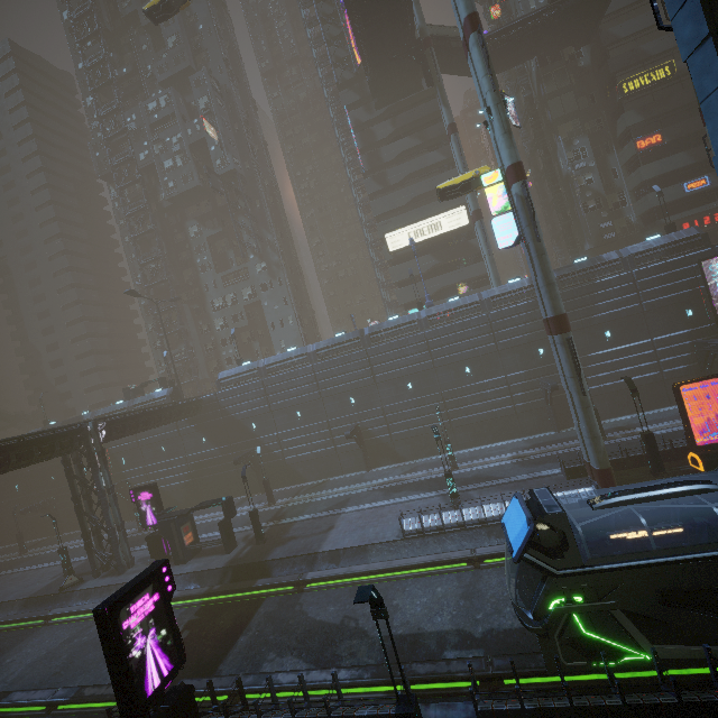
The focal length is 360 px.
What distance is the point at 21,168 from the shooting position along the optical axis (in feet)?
208

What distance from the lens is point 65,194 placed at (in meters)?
64.9

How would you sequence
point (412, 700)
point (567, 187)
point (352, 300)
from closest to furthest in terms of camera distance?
point (412, 700) → point (567, 187) → point (352, 300)

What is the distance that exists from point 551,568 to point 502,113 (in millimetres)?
22624

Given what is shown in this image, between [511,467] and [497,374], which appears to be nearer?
[511,467]

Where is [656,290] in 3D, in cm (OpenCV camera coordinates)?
(2496, -578, 3008)

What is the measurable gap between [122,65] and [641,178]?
75.9 metres

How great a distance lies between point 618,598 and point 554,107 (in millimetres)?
49613

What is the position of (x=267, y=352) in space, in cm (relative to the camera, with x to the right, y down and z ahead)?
(-1481, -100, 5816)

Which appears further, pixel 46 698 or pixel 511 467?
pixel 511 467

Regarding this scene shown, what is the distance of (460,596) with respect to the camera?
16.7 meters

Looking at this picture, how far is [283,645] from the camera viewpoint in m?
16.8

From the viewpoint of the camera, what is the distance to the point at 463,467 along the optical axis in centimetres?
2981

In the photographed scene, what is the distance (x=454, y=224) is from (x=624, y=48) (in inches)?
947

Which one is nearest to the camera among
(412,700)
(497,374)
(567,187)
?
(412,700)

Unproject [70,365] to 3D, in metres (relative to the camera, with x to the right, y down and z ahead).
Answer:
(-50.62, 1.08, 62.91)

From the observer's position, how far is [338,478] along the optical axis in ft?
120

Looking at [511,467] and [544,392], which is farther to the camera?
[544,392]

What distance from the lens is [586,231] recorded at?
40875mm

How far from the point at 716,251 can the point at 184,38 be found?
71923 mm

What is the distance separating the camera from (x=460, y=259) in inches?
1807

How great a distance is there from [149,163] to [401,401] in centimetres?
5207

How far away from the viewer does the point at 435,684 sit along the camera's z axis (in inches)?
490
